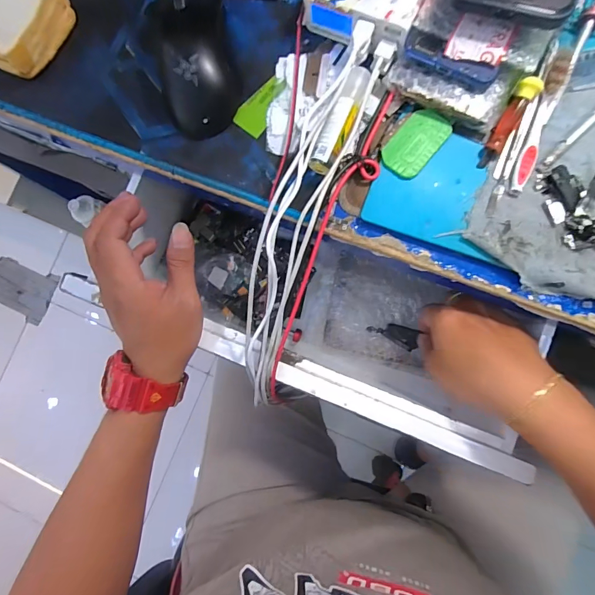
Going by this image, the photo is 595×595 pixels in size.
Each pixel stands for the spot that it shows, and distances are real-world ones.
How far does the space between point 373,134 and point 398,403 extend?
0.232 meters

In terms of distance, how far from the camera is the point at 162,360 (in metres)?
0.310

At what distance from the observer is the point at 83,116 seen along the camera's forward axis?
0.350 meters

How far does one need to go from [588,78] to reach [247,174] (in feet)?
0.916

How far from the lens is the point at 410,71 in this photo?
305 millimetres

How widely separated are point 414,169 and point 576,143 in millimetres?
121

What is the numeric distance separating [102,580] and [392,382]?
0.352 metres

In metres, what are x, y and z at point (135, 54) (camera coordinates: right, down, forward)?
(-0.154, -0.229, 0.353)

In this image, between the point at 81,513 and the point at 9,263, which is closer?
the point at 81,513

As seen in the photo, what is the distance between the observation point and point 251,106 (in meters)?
0.334

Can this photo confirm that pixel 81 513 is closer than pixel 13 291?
Yes

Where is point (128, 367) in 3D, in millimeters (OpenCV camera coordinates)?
(-144, 59, 313)

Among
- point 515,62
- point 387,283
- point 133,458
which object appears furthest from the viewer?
point 387,283

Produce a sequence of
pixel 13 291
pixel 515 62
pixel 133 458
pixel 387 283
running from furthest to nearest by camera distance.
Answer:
pixel 13 291 > pixel 387 283 > pixel 133 458 > pixel 515 62

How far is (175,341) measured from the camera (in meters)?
0.308

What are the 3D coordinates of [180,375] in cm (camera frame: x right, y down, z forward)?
(-10.5, 6.9, 33.1)

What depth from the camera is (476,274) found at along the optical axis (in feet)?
1.011

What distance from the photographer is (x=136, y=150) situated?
340 mm

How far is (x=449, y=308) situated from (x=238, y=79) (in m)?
0.274

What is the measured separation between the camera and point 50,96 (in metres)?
0.357

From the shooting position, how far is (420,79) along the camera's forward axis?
30.3cm

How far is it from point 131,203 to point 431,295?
1.151 ft

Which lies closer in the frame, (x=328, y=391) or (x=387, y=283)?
(x=328, y=391)
